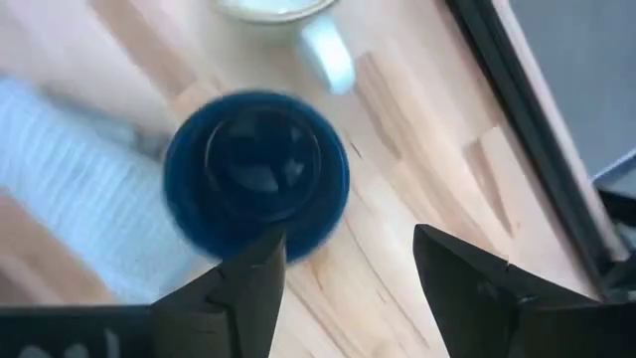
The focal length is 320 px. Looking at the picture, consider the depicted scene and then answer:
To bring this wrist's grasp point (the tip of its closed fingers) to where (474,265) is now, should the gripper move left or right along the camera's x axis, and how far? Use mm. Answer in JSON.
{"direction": "right", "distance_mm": 25}

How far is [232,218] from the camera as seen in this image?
9.21 inches

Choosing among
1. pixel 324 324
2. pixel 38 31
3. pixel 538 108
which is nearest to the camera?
pixel 38 31

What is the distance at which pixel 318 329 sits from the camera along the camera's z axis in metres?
0.309

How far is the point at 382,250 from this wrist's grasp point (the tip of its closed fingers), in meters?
0.203

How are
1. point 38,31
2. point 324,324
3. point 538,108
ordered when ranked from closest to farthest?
point 38,31 → point 538,108 → point 324,324

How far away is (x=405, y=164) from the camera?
28.6 cm

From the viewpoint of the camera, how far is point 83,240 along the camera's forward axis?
24.2 centimetres

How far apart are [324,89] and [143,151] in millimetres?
148

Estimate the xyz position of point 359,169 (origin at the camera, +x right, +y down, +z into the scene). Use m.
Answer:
(0.035, -0.010, 0.282)

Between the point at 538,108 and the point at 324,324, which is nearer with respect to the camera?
the point at 538,108

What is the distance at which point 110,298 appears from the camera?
27.7 centimetres

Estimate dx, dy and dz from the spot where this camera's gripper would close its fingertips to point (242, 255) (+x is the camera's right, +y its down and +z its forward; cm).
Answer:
(-3.0, 0.0, -2.7)

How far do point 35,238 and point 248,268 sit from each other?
11.18 inches

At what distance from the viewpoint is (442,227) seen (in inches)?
11.97

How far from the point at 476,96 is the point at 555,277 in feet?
0.689

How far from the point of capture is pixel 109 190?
23.3 cm

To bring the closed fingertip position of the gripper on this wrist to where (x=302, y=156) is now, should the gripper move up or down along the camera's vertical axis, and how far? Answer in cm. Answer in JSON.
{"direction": "up", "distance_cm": 3.7}

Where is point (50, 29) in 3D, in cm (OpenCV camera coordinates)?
(-19.4, -10.9, 23.1)

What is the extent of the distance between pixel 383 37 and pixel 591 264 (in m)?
0.302

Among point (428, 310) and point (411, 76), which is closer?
point (411, 76)

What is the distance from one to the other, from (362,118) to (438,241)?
19.7 centimetres

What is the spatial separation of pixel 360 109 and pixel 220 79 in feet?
0.378

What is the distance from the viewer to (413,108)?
0.908 feet

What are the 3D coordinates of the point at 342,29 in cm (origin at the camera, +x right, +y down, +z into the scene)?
(1.8, -12.0, 25.5)

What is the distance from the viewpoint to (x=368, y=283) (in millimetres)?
306

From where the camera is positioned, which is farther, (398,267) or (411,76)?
(398,267)
